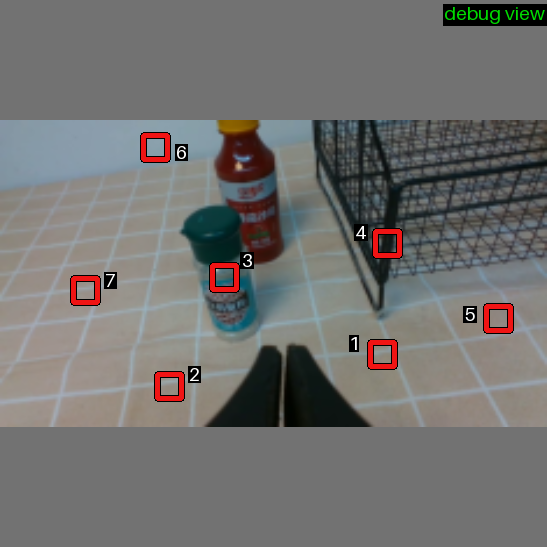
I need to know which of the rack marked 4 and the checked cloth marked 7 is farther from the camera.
checked cloth
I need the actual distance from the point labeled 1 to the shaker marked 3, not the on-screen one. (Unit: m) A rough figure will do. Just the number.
0.12
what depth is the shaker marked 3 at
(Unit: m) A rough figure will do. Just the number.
0.25
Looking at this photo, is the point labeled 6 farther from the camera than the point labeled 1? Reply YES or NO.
YES
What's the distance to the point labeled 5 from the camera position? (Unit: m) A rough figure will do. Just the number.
0.29
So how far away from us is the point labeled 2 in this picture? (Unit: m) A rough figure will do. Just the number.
0.27
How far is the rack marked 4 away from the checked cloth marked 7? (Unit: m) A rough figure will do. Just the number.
0.28
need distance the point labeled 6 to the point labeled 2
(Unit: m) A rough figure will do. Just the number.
0.38
